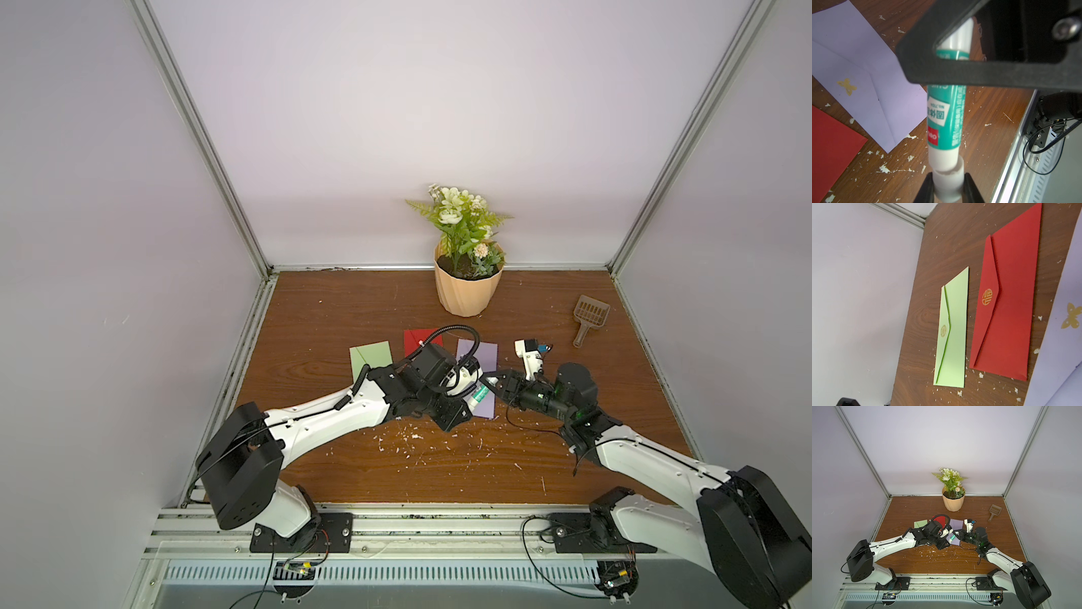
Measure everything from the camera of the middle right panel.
From where the picture was taken, point (x=866, y=212) is about 748 mm away.
The distance between the lens and point (x=988, y=356) is 304 mm.
Point (x=873, y=319) is more remote from the camera than point (x=985, y=278) by 352 mm.
From where the picture was taken, point (x=821, y=363) is about 617 mm away.
The distance between the camera and point (x=940, y=297) comes out to 529 mm.
The camera is separated from point (x=958, y=254) by 500 mm.
Between point (x=958, y=254) and point (x=873, y=319), the distance is 431 mm.
